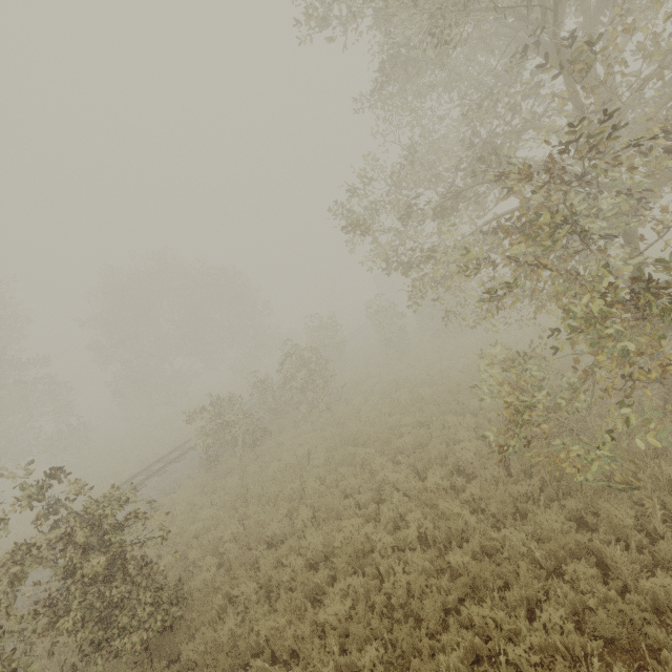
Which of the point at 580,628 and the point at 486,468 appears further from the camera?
the point at 486,468

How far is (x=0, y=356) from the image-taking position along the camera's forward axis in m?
20.5

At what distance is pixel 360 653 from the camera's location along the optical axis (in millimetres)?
5688

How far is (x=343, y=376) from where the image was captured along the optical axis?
72.9 feet

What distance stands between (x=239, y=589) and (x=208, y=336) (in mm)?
27801

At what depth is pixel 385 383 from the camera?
56.4 feet

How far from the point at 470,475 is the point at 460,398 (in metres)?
3.83

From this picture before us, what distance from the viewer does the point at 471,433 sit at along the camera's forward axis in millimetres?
10094

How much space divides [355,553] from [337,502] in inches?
75.1

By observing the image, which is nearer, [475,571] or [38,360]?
[475,571]

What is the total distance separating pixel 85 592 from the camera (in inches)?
244

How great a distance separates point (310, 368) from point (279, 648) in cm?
1257

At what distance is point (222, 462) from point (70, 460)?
2208 centimetres

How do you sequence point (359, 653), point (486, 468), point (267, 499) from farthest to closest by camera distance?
point (267, 499), point (486, 468), point (359, 653)

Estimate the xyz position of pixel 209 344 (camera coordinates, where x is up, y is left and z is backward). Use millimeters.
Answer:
(-857, 12144, -32250)

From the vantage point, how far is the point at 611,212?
539 centimetres

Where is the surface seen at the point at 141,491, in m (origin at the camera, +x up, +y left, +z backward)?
(-6.90, 8.62, -14.88)

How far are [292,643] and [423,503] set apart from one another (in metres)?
4.03

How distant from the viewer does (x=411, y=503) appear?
8.45 meters

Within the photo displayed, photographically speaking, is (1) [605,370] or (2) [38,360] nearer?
(1) [605,370]

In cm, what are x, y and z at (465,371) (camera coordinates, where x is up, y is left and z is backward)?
(-163, -602, -1560)

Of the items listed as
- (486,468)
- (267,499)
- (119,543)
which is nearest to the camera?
(119,543)

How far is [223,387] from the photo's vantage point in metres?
33.6
